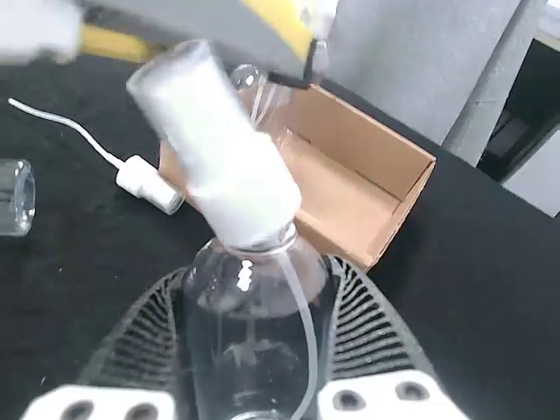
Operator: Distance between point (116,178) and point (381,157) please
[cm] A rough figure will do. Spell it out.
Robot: twenty centimetres
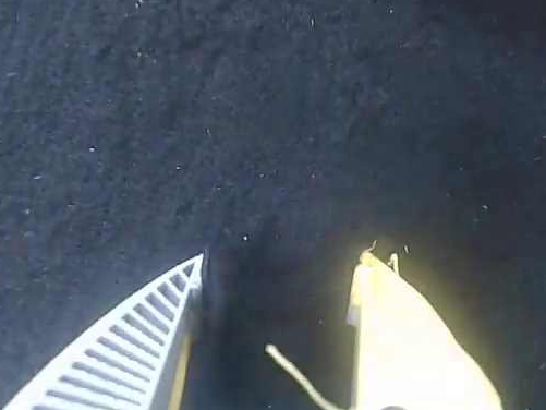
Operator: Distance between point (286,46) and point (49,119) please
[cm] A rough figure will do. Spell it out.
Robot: seven centimetres
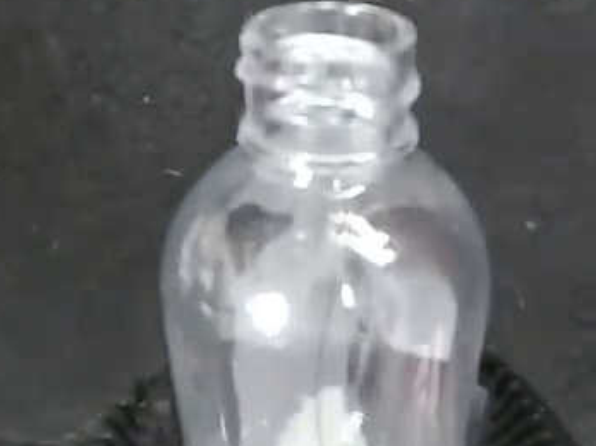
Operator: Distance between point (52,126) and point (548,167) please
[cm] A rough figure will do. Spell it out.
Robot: ten centimetres
